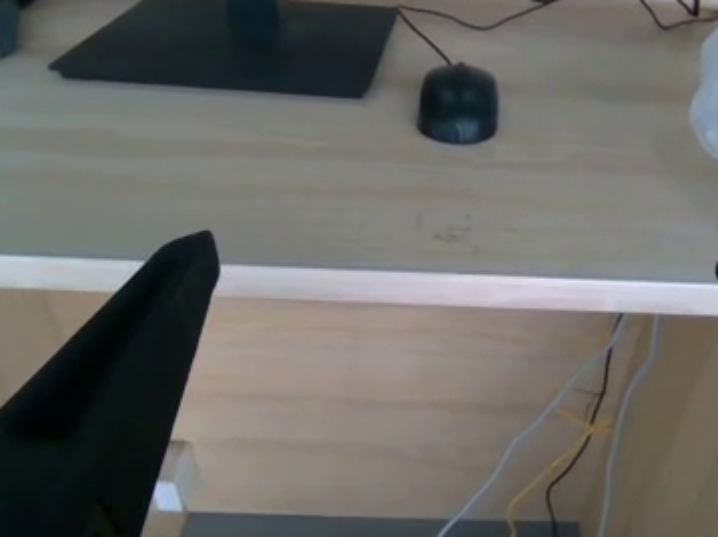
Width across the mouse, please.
52 millimetres.

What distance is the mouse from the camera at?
428 millimetres.

